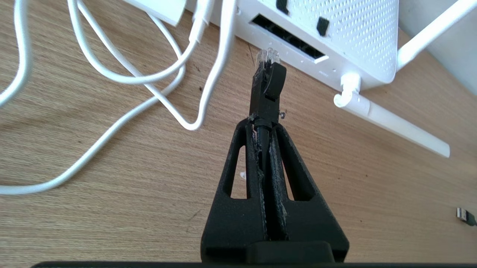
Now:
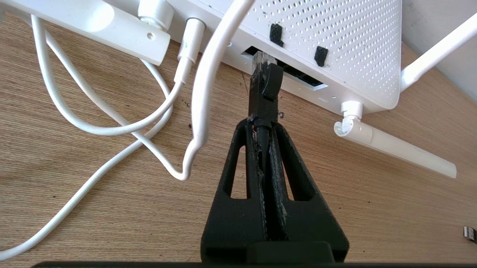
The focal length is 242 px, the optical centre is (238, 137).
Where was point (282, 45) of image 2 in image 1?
[287, 13]
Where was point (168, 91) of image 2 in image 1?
[181, 53]
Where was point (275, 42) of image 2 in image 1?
[280, 10]
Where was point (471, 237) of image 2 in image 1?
[464, 218]
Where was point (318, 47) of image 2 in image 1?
[320, 18]
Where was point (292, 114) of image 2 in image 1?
[295, 86]
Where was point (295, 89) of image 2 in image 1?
[298, 62]
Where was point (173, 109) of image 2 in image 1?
[185, 71]
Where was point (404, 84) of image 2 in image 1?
[400, 64]
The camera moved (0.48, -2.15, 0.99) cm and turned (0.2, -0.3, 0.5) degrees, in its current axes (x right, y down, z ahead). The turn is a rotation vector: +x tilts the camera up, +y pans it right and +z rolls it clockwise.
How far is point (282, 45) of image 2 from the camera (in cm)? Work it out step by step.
Match in image 1: (287, 13)
Lens distortion: small
Corrected for the turn = (287, 13) rotated by (-0.2, 0.3, -0.5) degrees = (287, 14)
Disparity in y = 14 − 45 = -31 px
Pixels from centre = 14 − 137 = -123 px
Depth = (focal length × move down − pixels from centre × move ahead) ÷ disparity = (242 × (-2.15) − (-123) × 0.99) ÷ (-31) = (-520.3 − (-121.77)) ÷ (-31) = -398.53 ÷ (-31) = 12.9 cm
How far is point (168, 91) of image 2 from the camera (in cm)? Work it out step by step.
Match in image 1: (181, 53)
Lens distortion: small
Corrected for the turn = (181, 53) rotated by (-0.2, 0.3, -0.5) degrees = (182, 55)
Disparity in y = 55 − 91 = -36 px
Pixels from centre = 55 − 137 = -82 px
Depth = (focal length × move down − pixels from centre × move ahead) ÷ disparity = (242 × (-2.15) − (-82) × 0.99) ÷ (-36) = (-520.3 − (-81.18)) ÷ (-36) = -439.12 ÷ (-36) = 12.2 cm
